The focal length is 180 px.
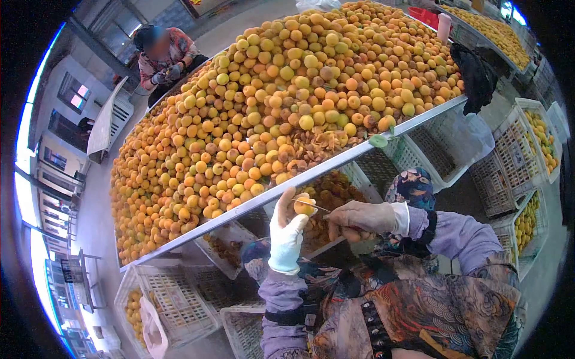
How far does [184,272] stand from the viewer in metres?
0.674

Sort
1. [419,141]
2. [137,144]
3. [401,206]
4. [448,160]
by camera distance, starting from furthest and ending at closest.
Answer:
[419,141] → [448,160] → [137,144] → [401,206]

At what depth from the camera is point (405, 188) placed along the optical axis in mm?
383

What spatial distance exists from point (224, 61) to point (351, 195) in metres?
0.717

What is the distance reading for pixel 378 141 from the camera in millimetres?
431

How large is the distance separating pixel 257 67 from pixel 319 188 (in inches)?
21.90

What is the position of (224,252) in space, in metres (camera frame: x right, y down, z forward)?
(-0.397, 0.381, 0.919)

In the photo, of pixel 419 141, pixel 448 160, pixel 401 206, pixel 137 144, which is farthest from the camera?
pixel 419 141

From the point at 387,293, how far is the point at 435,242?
131mm

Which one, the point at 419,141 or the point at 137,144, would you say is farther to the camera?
the point at 419,141

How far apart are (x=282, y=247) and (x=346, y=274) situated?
0.635ft

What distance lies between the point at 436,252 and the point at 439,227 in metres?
0.057

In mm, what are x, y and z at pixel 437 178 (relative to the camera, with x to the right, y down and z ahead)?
(527, -19, 534)

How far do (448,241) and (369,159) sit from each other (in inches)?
27.77

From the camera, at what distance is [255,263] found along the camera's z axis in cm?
40.4

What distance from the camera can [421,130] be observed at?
32.90 inches

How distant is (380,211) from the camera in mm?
294

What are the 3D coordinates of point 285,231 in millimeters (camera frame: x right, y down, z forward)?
(-18, 90, 337)

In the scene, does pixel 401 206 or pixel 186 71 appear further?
pixel 186 71

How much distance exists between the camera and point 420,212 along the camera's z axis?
279mm

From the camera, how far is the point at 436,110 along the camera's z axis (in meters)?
0.407

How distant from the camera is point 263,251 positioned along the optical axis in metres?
0.418
